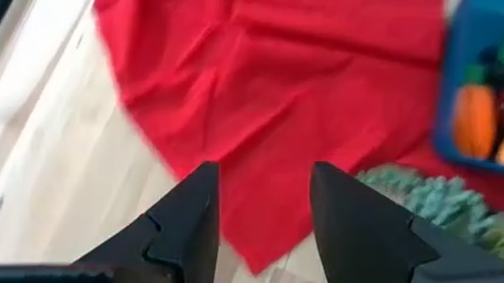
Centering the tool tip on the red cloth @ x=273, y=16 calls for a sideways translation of 1.2 inches right.
